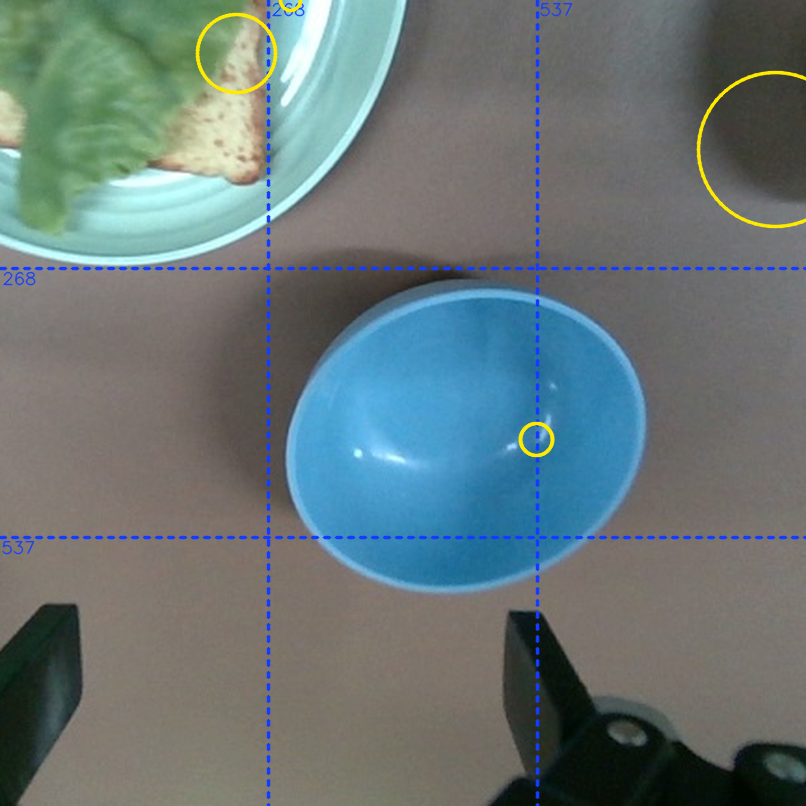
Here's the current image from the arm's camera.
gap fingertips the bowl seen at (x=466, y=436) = 167 mm
